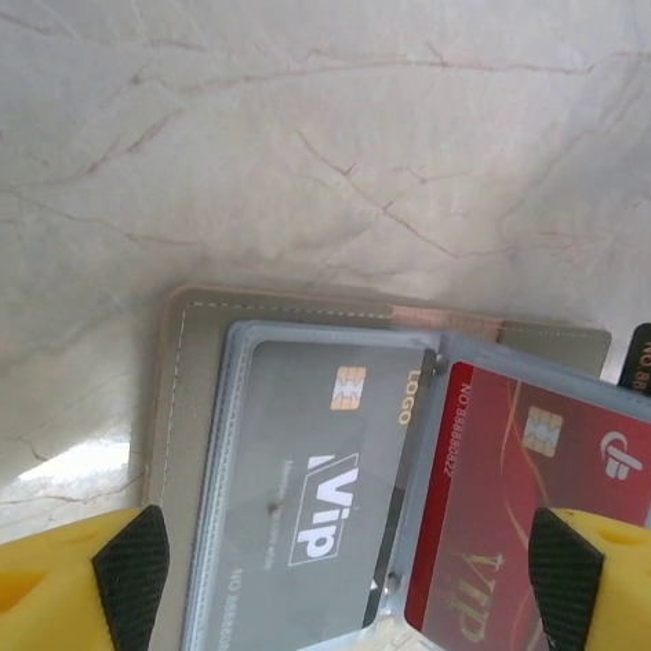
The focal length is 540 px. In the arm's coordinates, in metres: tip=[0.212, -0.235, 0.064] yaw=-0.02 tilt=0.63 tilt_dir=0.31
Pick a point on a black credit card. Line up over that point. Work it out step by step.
Black credit card: pixel (322, 419)
Where the gripper would land: (242, 444)
Error right in the picture ≈ 0.021 m
Error up in the picture ≈ 0.001 m
Picture right, in the arm's axes = (cos(yaw), sin(yaw)) = (cos(-0.02), sin(-0.02)) = (1.000, -0.020)
Picture up, in the arm's axes = (-sin(yaw), cos(yaw)) = (0.020, 1.000)
Move = error right × picture right + error up × picture up = 0.021 × (1.000, -0.020) + 0.001 × (0.020, 1.000) = (0.021, 0.001) m
Target = tip + move = (0.212, -0.235) + (0.021, 0.001) = (0.233, -0.234) m
Distance to move = √(0.021² + 0.001²) = 0.021 m
Already lined up (within 0.02 m)? 0.021 ≥ 0.02, so no
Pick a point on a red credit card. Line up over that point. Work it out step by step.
Red credit card: pixel (524, 447)
Where the gripper would land: (242, 444)
Error right in the picture ≈ 0.059 m
Error up in the picture ≈ -0.004 m
Picture right, in the arm's axes = (cos(yaw), sin(yaw)) = (cos(-0.02), sin(-0.02)) = (1.000, -0.020)
Picture up, in the arm's axes = (-sin(yaw), cos(yaw)) = (0.020, 1.000)
Move = error right × picture right + error up × picture up = 0.059 × (1.000, -0.020) + (-0.004) × (0.020, 1.000) = (0.059, -0.005) m
Target = tip + move = (0.212, -0.235) + (0.059, -0.005) = (0.271, -0.240) m
Distance to move = √(0.059² + (-0.005)²) = 0.059 m
Already lined up (within 0.02 m)? 0.059 ≥ 0.02, so no
